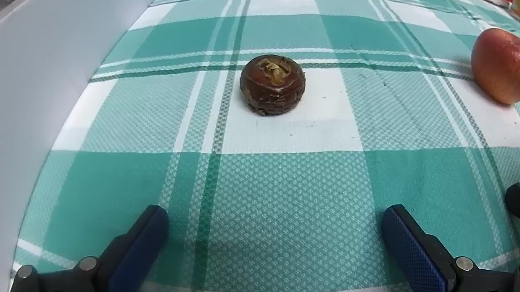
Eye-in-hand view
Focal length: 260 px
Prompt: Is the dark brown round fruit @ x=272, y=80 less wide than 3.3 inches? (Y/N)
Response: Y.

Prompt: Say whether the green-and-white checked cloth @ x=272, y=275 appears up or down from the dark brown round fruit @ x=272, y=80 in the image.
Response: Down.

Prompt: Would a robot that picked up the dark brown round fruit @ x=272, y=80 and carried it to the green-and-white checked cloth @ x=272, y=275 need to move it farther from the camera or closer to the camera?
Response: Closer.

